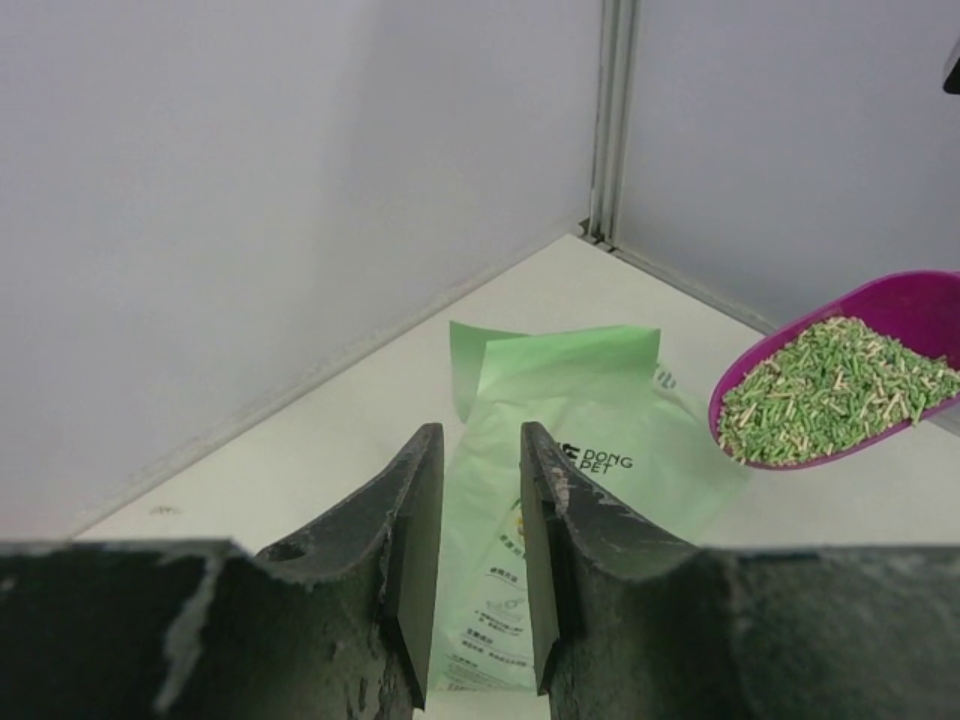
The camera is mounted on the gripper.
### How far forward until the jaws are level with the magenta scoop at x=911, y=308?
about 8.9cm

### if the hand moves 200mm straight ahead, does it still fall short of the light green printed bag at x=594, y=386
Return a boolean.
false

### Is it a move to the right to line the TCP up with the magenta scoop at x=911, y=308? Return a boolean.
true

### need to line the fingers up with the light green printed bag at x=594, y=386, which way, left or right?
right

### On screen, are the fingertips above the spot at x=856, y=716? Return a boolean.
true

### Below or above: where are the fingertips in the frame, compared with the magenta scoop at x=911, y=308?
below

